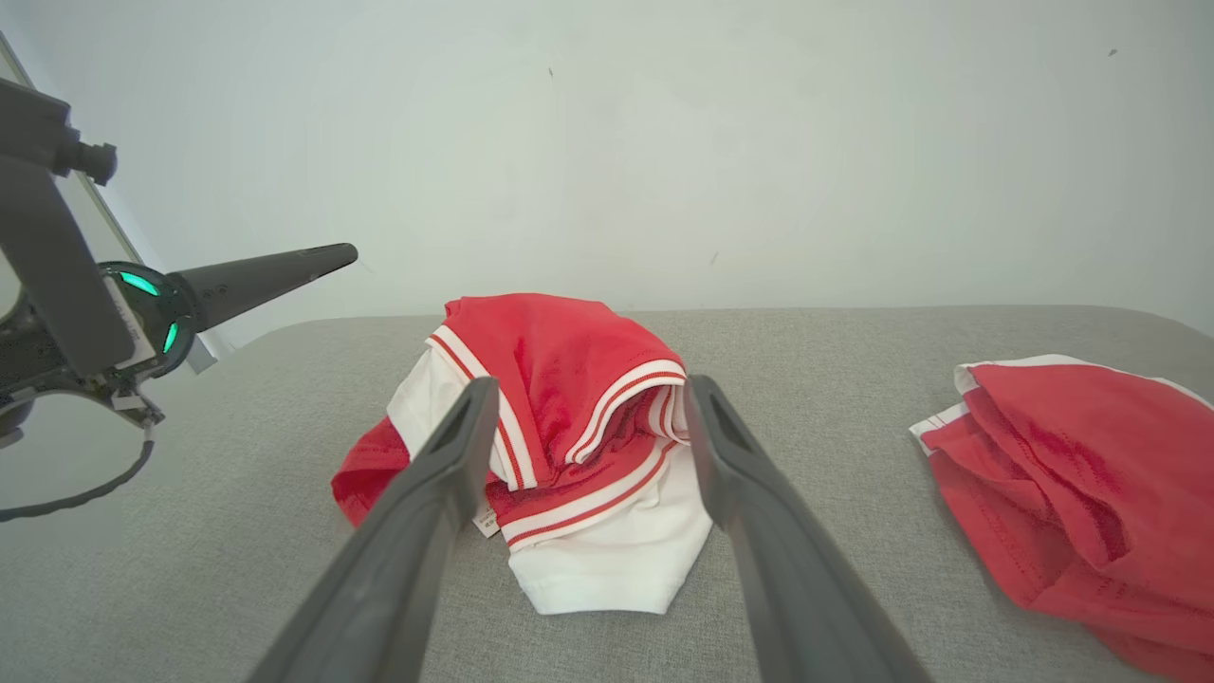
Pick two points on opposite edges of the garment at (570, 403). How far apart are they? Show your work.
Real span ~ 13.9 cm
Edge pixels: (505, 541), (615, 312)
Span in the image = sqrt((615 - 505)**2 + (541 - 312)**2) = 254 px
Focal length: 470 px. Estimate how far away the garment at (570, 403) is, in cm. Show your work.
Depth = focal length * real span / span in the image = 470 * 13.9 / 254 = 25.7 cm
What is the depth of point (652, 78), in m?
0.508
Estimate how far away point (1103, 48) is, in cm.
39.3
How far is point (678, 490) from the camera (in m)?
0.264
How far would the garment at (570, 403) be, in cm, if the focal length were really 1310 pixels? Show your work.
Depth = focal length * real span / span in the image = 1310 * 13.9 / 254 = 71.7 cm
